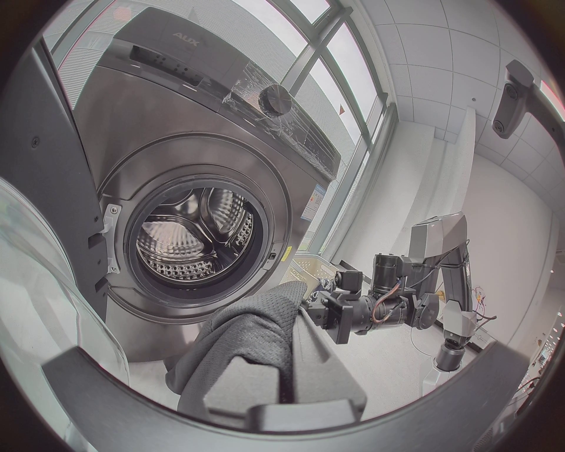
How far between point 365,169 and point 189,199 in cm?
232.6

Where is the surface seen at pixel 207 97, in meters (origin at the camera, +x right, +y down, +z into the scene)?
(-0.110, -0.190, 0.170)

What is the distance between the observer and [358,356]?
0.69 metres

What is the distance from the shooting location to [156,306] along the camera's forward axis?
0.26 meters

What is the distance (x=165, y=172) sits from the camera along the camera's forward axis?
192 millimetres

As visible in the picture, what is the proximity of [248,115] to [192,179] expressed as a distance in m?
0.14

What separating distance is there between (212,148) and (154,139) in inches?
3.63

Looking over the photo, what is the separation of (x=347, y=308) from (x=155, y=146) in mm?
334

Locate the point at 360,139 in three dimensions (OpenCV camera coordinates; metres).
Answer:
(1.114, -1.242, 1.873)

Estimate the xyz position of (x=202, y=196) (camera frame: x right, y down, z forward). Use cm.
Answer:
(-28.3, -10.5, 50.2)

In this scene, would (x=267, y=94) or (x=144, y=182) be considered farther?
(x=267, y=94)

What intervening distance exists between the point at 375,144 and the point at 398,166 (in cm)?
53.5

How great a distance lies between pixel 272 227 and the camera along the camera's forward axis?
0.40 metres

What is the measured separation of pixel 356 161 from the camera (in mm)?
1949

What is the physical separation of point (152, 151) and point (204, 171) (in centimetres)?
8.8

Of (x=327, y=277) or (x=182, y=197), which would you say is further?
(x=327, y=277)

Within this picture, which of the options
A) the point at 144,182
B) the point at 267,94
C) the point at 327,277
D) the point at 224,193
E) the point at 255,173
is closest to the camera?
the point at 144,182

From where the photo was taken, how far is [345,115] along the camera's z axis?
4.836 ft

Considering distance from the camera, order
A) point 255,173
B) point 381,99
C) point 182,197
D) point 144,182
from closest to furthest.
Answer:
point 144,182, point 255,173, point 182,197, point 381,99

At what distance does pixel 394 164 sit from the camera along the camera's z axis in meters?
2.04

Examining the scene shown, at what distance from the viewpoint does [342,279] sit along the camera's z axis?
206 mm

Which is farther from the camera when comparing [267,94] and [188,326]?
[188,326]

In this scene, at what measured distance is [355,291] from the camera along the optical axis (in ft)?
0.66
